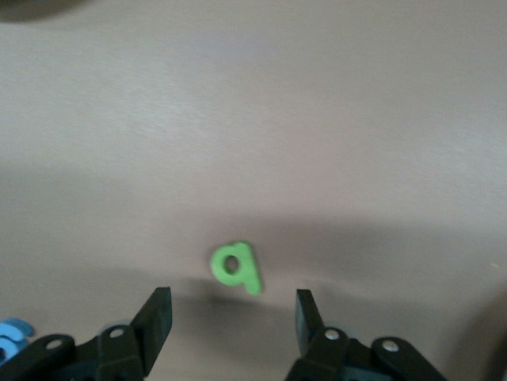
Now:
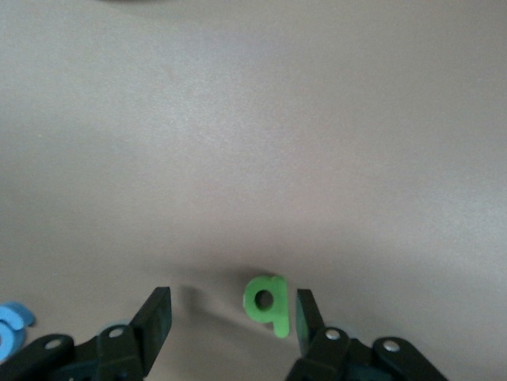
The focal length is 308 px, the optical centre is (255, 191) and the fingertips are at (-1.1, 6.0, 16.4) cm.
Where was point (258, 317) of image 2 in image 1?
[228, 280]
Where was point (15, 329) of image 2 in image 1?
[16, 340]
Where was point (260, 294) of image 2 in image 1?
[227, 260]
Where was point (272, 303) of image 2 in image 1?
[241, 266]
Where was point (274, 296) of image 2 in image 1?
[241, 259]
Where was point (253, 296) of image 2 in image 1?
[221, 262]
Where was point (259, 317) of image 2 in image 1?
[229, 280]
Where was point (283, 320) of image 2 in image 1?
[253, 279]
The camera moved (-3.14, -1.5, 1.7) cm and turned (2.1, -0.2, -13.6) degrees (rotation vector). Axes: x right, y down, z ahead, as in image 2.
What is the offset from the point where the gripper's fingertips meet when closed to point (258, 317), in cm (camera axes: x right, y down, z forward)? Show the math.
Same point in image 1: (228, 280)
Lens distortion: small
Without the rotation = (228, 280) rotated by (-2.1, 0.2, 13.6) degrees = (207, 283)
Disparity in x = 207 - 258 = -51 px
Pixels from centre = 207 - 255 = -48 px
Depth = (focal length * move right - pixels from centre * move ahead) / disparity = (308 * (-3.14) - (-48) * 1.7) / (-51) = (-967.12 - (-81.6)) / (-51) = -885.52 / (-51) = 17.4 cm
Right of the camera = (x - centre x) * depth / focal length = (258 - 255) * 17.4 / 308 = 0.2 cm
Down from the camera = (y - centre y) * depth / focal length = (317 - 191) * 17.4 / 308 = 7.1 cm
From the fingertips = (right, down, depth) - fingertips = (0.2, 7.1, 17.4) - (-1.1, 6.0, 16.4) = (1.3, 1.1, 1.0) cm
Between the fingers? maybe
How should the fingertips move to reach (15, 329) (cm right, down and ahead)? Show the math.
Same point in image 1: (16, 340)
Lens distortion: small
Without the rotation = (16, 340) rotated by (-2.1, 0.2, 13.6) degrees = (-16, 292)
Disparity in y = 292 - 329 = -37 px
Pixels from centre = 292 - 191 = 101 px
Depth = (focal length * move down - pixels from centre * move ahead) / disparity = (308 * (-1.5) - 101 * 1.7) / (-37) = (-462 - 171.7) / (-37) = -633.7 / (-37) = 17.1 cm
Right of the camera: about -13.5 cm
Down from the camera: about 7.7 cm
From the fingertips = (right, down, depth) - fingertips = (-13.5, 7.7, 17.1) - (-1.1, 6.0, 16.4) = (-12.4, 1.7, 0.7) cm
Between the fingers? no
